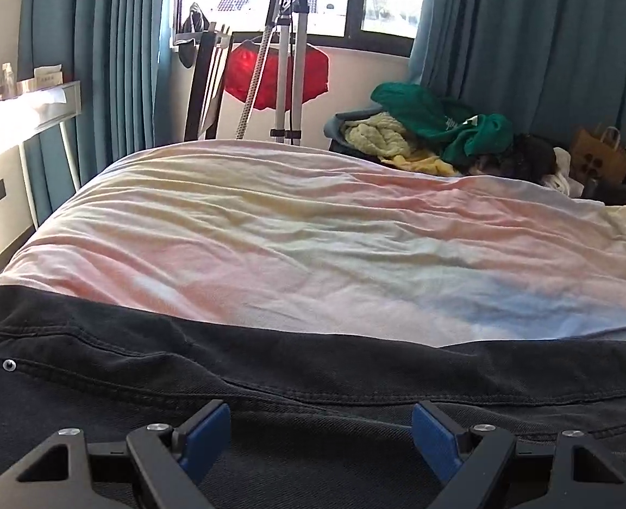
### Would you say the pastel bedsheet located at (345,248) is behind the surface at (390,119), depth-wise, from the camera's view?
Nope

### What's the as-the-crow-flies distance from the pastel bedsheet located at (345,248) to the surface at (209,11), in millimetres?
About 1870 mm, straight-line.

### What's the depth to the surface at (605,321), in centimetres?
About 42.4 cm.

